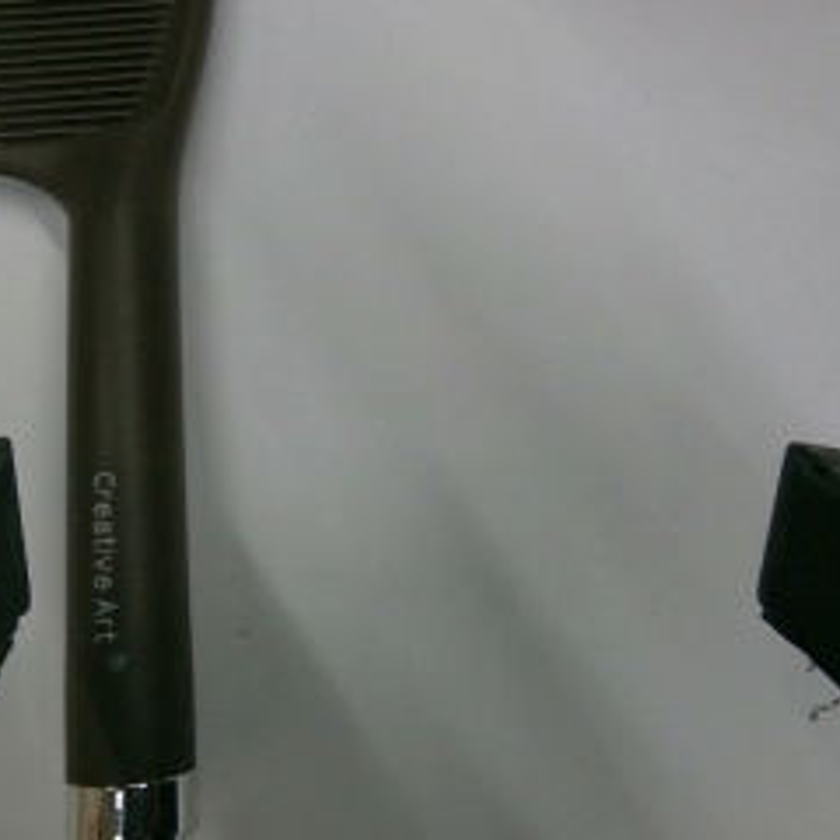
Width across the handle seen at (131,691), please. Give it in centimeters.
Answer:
Approximately 1.7cm.
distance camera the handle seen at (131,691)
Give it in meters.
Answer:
Depth: 0.106m.
